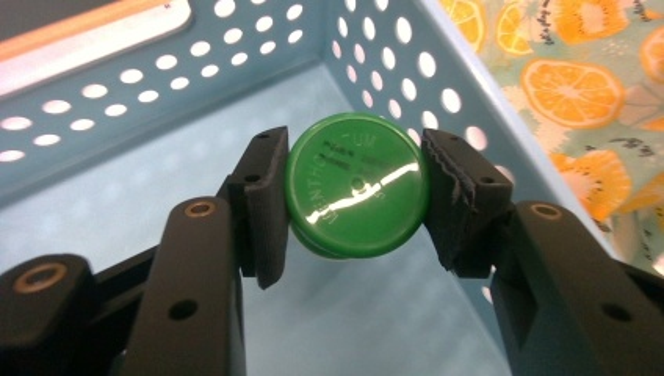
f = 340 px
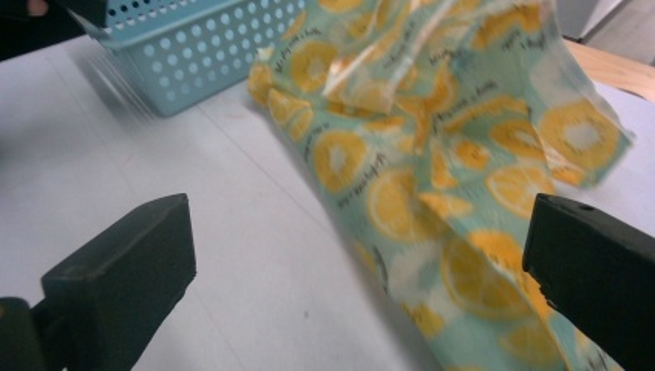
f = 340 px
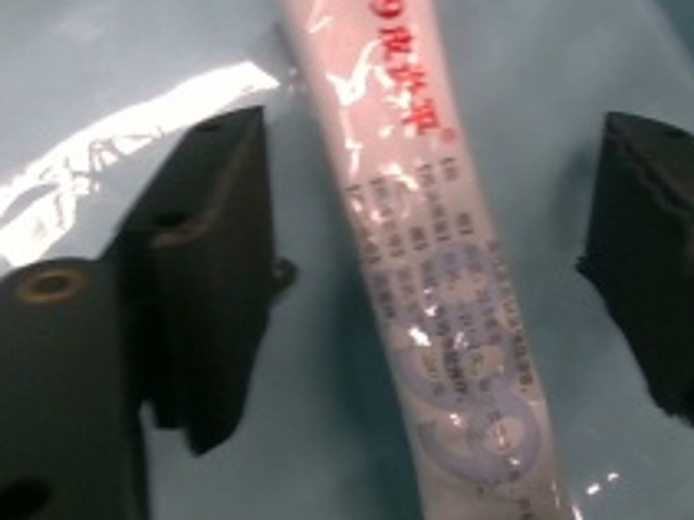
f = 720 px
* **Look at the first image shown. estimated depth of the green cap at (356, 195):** 0.088 m
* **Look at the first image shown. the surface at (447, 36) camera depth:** 0.103 m
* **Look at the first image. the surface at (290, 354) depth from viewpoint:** 0.152 m
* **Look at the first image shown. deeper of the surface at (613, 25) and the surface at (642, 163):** the surface at (613, 25)
